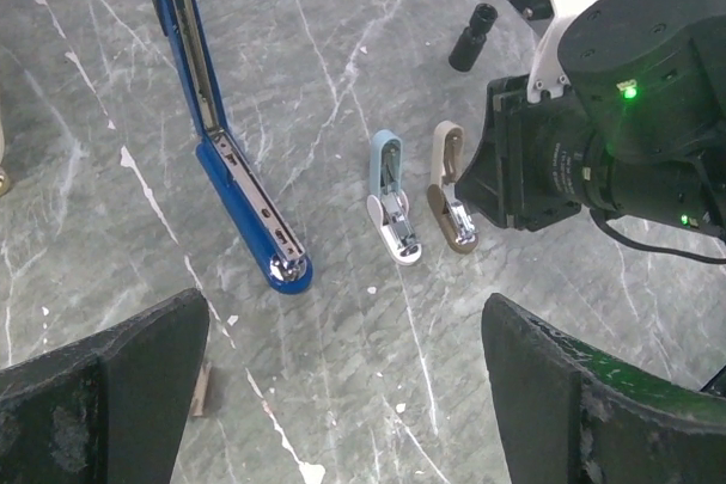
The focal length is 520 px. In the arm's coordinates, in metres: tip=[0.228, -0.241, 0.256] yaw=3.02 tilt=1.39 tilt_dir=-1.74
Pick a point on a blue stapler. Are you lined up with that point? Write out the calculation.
Blue stapler: at (270, 240)
Where the gripper would land, going straight down: (270, 430)
Gap right in the image ~ -0.013 m
Gap up in the image ~ 0.133 m
Image right, in the arm's axes = (cos(yaw), sin(yaw)) = (cos(3.02), sin(3.02)) = (-0.993, 0.121)
Image up, in the arm's axes = (-sin(yaw), cos(yaw)) = (-0.121, -0.993)
Move = gap right * image right + gap up * image up = -0.013 * (-0.993, 0.121) + 0.133 * (-0.121, -0.993) = (-0.003, -0.134) m
Target = tip + move = (0.228, -0.241) + (-0.003, -0.134) = (0.225, -0.375) m
Distance to move = sqrt((-0.003)**2 + (-0.134)**2) = 0.134 m
Lined up (within 0.02 m)? 0.134 >= 0.02, so no
